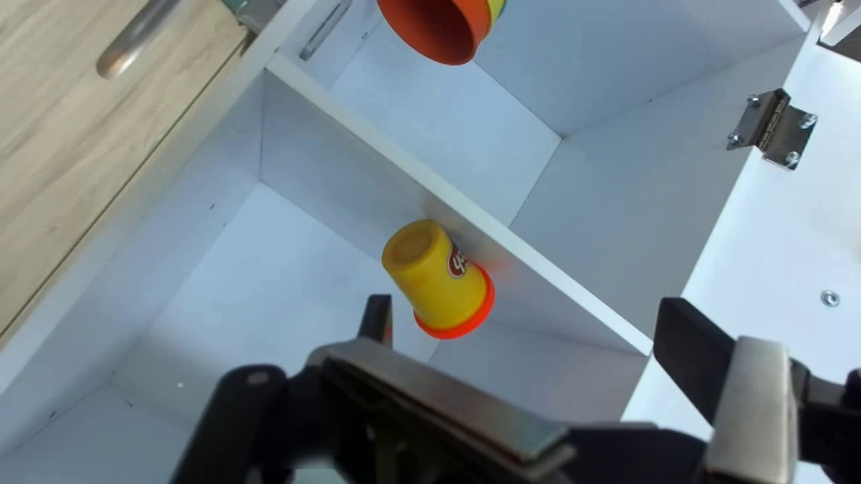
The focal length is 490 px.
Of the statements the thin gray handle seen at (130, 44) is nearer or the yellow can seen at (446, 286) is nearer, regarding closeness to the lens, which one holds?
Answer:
the yellow can is nearer
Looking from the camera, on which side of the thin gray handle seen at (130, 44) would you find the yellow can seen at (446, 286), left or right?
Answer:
right
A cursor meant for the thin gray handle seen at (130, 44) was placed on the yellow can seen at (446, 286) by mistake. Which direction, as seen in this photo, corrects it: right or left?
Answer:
left
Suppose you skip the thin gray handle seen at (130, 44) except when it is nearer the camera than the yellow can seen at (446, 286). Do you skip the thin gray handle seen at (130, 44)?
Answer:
yes
